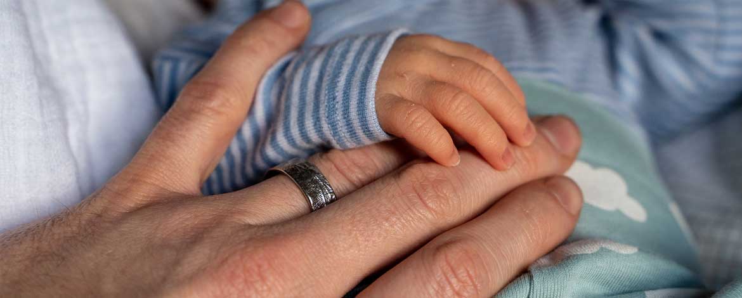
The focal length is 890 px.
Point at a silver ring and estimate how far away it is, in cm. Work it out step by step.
Position in the image: (307, 182)
Endpoints: (282, 163), (334, 201)
Size in pixels = sqrt((334 - 282)^2 + (201 - 163)^2) = 64 px
Actual size ≈ 2.1 cm
Distance = focal length * actual size / size in pixels = 890 * 2.1 / 64 = 29.2 cm
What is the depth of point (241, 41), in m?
0.326
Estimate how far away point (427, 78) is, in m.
0.299
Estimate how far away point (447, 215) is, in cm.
28.5
